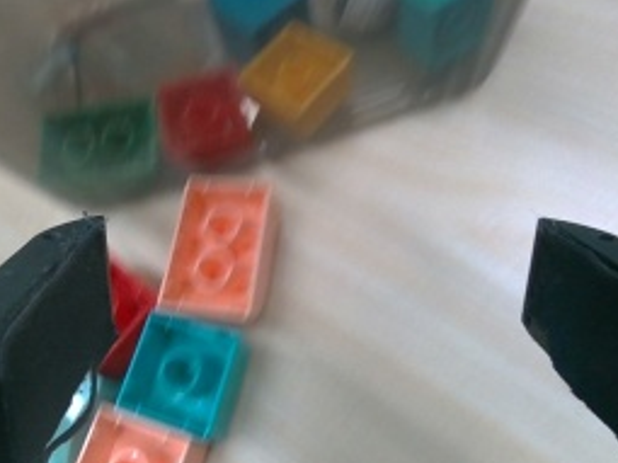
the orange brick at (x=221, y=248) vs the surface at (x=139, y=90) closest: the surface at (x=139, y=90)
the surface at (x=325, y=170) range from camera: 21 centimetres
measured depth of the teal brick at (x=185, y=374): 17 centimetres
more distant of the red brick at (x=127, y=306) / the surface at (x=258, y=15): the red brick at (x=127, y=306)
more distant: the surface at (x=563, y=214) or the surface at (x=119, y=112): the surface at (x=563, y=214)
